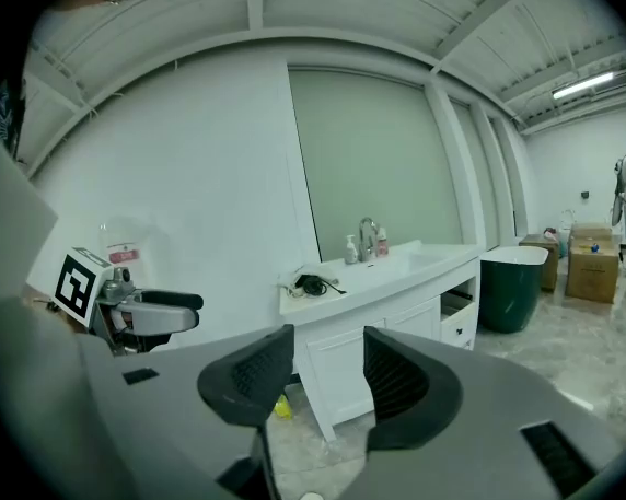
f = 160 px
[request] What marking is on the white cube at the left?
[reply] It has a black and white square marker pattern, like a fiducial tag.
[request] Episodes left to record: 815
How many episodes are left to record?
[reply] 815 episodes
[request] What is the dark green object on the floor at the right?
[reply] It looks like a freestanding bathtub with a white inside.
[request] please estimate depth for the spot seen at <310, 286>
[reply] Roughly 24.6 inches
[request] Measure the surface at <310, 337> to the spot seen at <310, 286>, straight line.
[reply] Roughly 7.5 inches
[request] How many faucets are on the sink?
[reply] There is one faucet on the sink.
